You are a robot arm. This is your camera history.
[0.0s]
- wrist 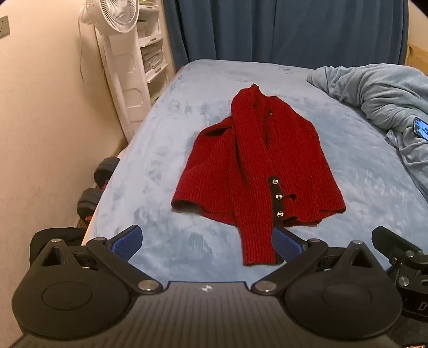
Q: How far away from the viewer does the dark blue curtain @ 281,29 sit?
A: About 1.066 m from the camera.
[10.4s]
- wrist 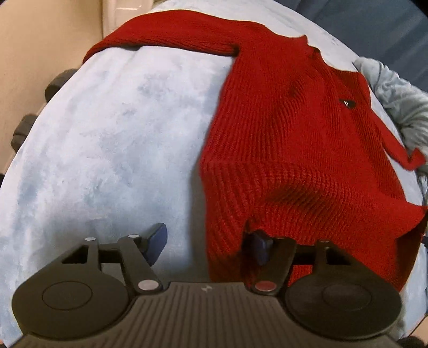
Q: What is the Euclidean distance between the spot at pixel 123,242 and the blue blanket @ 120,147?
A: 0.084 m or so.
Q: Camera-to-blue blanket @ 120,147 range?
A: Roughly 0.146 m from the viewpoint.
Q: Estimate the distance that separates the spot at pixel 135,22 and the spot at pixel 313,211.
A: That's roughly 0.358 m.
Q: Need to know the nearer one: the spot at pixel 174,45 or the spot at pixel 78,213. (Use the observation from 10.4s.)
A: Closer: the spot at pixel 78,213
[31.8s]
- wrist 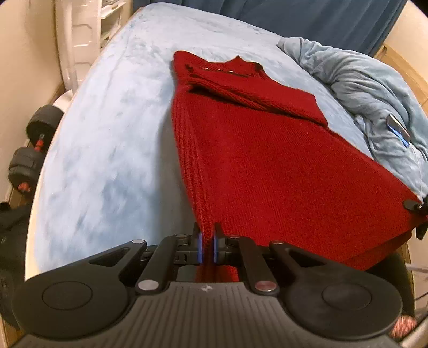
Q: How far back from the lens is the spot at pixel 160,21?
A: 0.680 m from the camera.
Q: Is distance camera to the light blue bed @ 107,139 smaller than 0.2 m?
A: no
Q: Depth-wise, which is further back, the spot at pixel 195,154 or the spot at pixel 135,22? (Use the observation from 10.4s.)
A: It's the spot at pixel 135,22.
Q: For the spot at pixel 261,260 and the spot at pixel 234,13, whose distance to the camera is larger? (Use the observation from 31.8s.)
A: The spot at pixel 234,13, it's more distant.
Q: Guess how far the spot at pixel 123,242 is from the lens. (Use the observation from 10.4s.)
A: About 0.090 m from the camera.
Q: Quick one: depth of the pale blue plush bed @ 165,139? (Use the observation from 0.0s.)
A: Depth: 0.591 m.
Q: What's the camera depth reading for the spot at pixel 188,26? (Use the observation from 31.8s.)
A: It's about 0.715 m away.
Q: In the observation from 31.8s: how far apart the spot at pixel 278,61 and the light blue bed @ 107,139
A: It comes to 0.832 m.
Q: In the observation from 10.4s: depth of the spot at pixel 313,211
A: 0.141 m, roughly.
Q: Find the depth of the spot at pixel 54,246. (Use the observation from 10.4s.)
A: Close to 0.103 m.
